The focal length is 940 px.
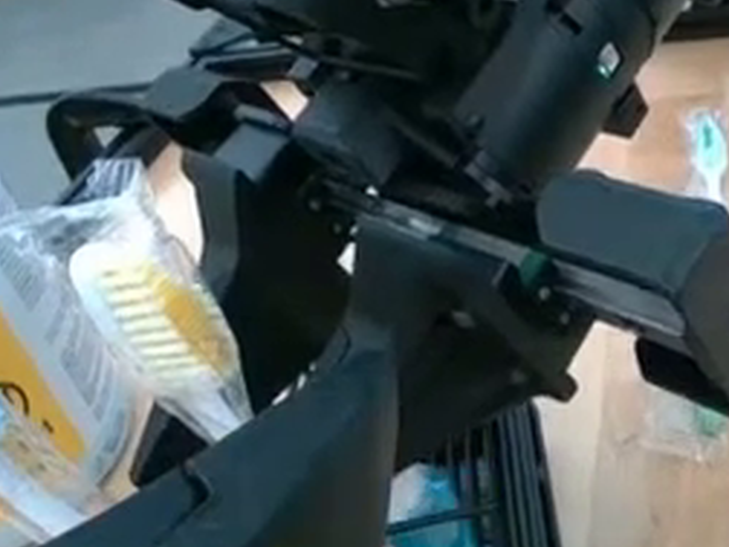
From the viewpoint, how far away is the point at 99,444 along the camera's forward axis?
382mm

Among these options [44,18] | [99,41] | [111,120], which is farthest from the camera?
[44,18]

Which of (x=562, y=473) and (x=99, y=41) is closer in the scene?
(x=562, y=473)

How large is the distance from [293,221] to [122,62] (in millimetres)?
2975

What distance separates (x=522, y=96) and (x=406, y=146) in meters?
0.03

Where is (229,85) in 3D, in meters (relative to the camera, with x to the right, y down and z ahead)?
(-0.035, -0.051, 0.258)

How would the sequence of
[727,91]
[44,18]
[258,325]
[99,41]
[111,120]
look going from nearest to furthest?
1. [258,325]
2. [727,91]
3. [111,120]
4. [99,41]
5. [44,18]

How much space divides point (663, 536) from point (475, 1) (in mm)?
185

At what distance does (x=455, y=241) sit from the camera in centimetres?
19.1

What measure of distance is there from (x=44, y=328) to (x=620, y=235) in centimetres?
25.6

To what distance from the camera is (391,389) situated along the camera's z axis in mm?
103

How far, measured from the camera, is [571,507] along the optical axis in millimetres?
310

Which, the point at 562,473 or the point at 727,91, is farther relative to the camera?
the point at 727,91

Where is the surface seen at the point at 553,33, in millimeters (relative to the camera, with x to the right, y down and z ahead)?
(43, -54, 203)

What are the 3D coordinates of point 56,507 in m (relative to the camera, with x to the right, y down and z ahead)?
(-0.053, 0.041, 0.178)

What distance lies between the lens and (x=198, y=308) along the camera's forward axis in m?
0.16

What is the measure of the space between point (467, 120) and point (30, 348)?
0.698 feet

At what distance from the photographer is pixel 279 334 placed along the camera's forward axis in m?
0.24

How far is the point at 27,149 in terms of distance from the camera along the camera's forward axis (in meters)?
2.71

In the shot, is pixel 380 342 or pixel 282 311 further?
pixel 282 311

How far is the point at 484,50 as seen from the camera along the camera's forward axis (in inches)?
7.91

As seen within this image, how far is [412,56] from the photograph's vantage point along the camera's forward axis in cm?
19.5

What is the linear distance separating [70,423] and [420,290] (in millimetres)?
221
